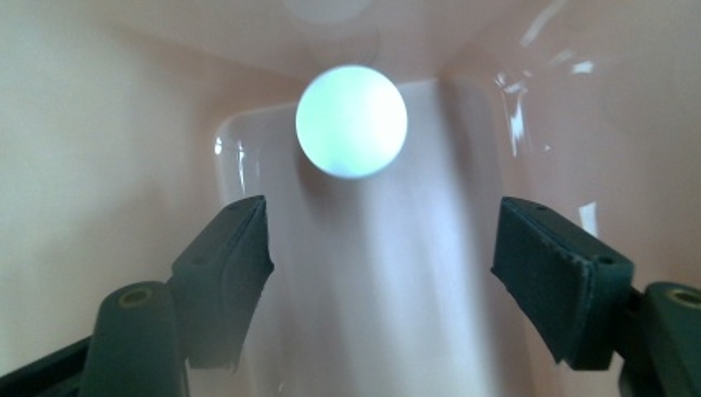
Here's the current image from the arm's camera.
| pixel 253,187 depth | 18.9 centimetres |
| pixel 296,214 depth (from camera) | 18.7 centimetres |
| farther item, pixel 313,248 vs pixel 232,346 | Pixel 313,248 |
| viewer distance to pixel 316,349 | 18.8 centimetres |
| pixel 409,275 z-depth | 18.4 centimetres |
